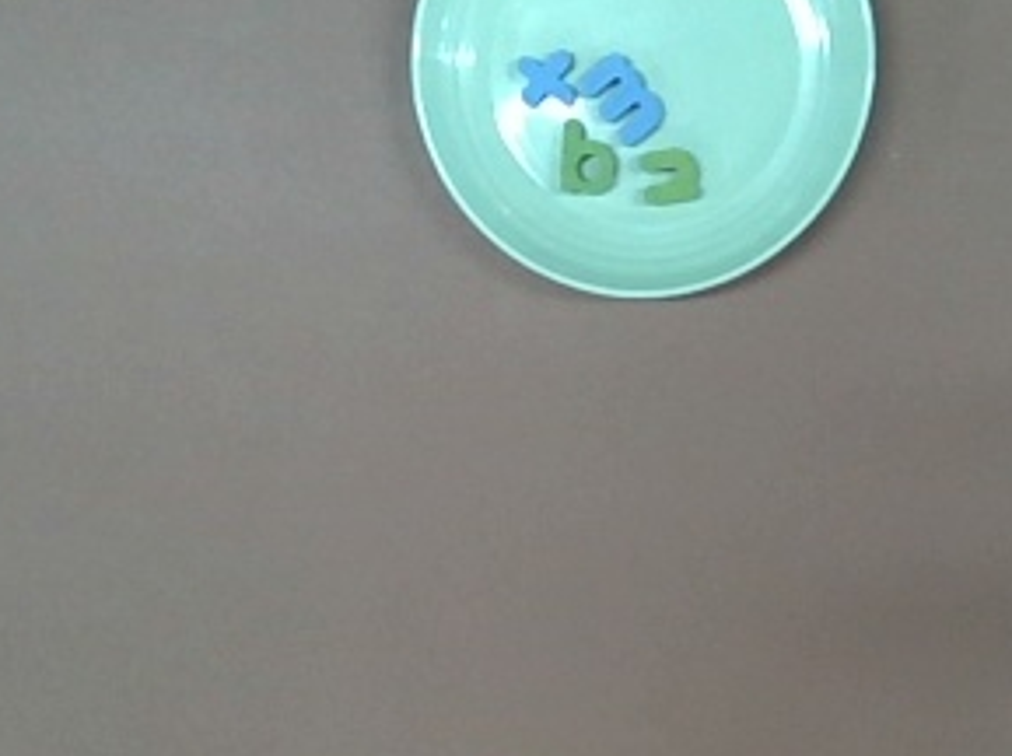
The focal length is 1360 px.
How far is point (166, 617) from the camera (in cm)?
66.6
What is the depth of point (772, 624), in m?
0.650
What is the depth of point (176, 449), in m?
0.649
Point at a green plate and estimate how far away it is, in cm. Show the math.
Position in the image: (646, 22)
Edges: (414, 57), (873, 57)
Size in pixels = 873 - 414 = 459 px
Real size ≈ 19.9 cm
Depth = focal length × real size / size in pixels = 1360 × 19.9 / 459 = 59.0 cm
